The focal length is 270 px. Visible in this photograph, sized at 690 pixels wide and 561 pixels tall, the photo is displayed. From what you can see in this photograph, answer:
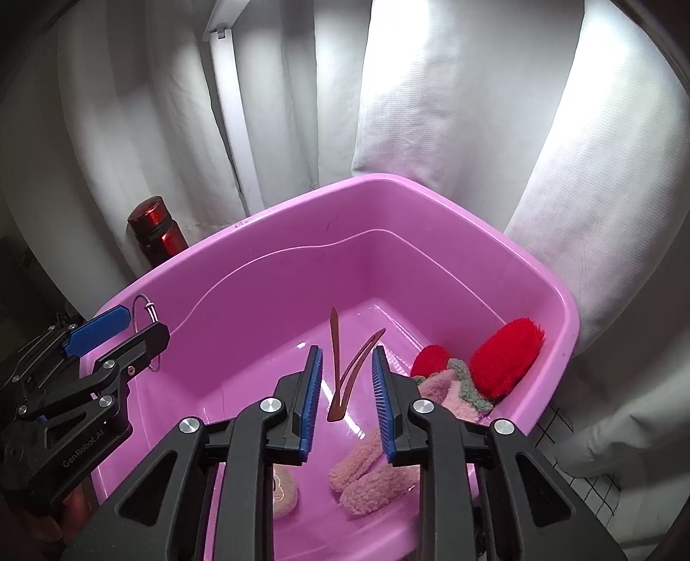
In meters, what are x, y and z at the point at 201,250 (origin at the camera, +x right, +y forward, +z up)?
(-0.125, 0.203, 0.037)

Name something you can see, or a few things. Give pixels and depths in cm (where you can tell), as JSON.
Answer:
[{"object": "brown V-shaped hair clip", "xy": [345, 376]}, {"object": "tub", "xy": [388, 190], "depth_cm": 26.3}, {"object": "bangle", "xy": [145, 311]}]

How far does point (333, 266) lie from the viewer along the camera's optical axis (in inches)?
12.11

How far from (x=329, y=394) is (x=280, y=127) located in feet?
1.277

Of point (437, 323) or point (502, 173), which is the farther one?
point (437, 323)

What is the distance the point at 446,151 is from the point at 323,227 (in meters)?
0.147

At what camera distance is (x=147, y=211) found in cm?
27.9

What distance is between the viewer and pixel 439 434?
6.4cm

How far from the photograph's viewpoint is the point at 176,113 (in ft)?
0.833

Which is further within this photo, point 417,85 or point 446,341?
point 446,341

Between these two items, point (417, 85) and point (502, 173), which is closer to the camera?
point (417, 85)

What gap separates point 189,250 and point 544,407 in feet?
0.923

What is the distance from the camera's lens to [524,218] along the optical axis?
180mm

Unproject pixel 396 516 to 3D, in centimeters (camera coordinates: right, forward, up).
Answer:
(2.6, 10.1, -11.7)

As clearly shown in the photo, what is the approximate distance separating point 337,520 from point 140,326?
27.9cm

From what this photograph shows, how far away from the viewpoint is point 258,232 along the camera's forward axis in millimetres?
227

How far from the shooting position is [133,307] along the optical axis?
180 mm

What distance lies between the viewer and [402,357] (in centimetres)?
32.7
